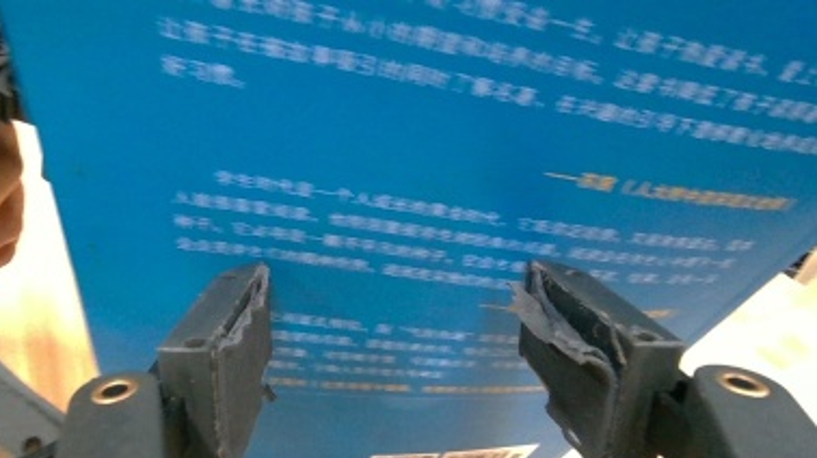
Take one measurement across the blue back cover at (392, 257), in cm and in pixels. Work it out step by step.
Physical size ≈ 17.6 cm
Endpoints: (72, 257), (796, 257)
Size in the image = 796 - 72 = 724 px
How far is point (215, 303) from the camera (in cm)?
7.5
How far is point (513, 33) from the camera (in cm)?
7.8
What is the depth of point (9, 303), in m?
0.23
